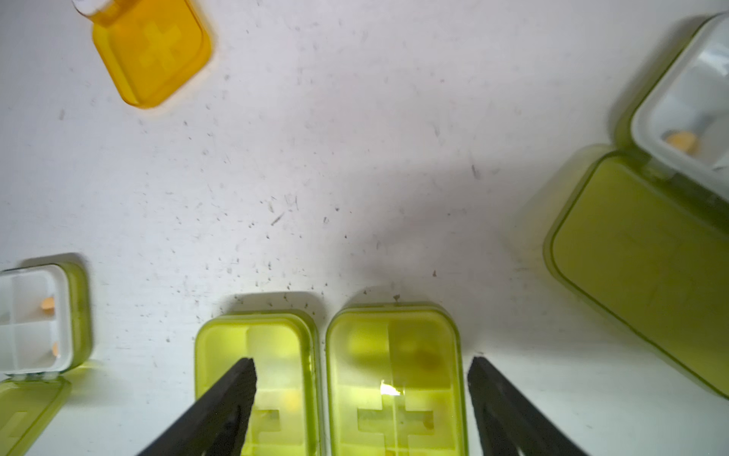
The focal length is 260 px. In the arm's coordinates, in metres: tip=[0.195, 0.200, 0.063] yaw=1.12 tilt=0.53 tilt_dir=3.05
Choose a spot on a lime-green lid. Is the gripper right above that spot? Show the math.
Lime-green lid: pixel (393, 349)
Going straight down, the gripper lands at: (378, 332)
Error right in the picture ≈ 0.008 m
Error up in the picture ≈ -0.007 m
Picture right, in the arm's axes = (cos(yaw), sin(yaw)) = (cos(1.12), sin(1.12)) = (0.436, 0.900)
Picture up, in the arm's axes = (-sin(yaw), cos(yaw)) = (-0.900, 0.436)
Move = error right × picture right + error up × picture up = 0.008 × (0.436, 0.900) + (-0.007) × (-0.900, 0.436) = (0.010, 0.004) m
Goal = tip + move = (0.195, 0.200) + (0.010, 0.004) = (0.205, 0.204) m
Distance to move = √(0.010² + 0.004²) = 0.011 m
Lined up (within 0.02 m)? 0.011 < 0.02, so yes
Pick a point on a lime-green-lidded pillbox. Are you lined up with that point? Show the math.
Lime-green-lidded pillbox: pixel (59, 342)
Going straight down, the gripper lands at: (378, 332)
Error right in the picture ≈ -0.212 m
Error up in the picture ≈ -0.023 m
Picture right, in the arm's axes = (cos(yaw), sin(yaw)) = (cos(1.12), sin(1.12)) = (0.436, 0.900)
Picture up, in the arm's axes = (-sin(yaw), cos(yaw)) = (-0.900, 0.436)
Move = error right × picture right + error up × picture up = -0.212 × (0.436, 0.900) + (-0.023) × (-0.900, 0.436) = (-0.072, -0.201) m
Goal = tip + move = (0.195, 0.200) + (-0.072, -0.201) = (0.123, -0.001) m
Distance to move = √((-0.072)² + (-0.201)²) = 0.214 m
Lined up (within 0.02 m)? 0.214 ≥ 0.02, so no
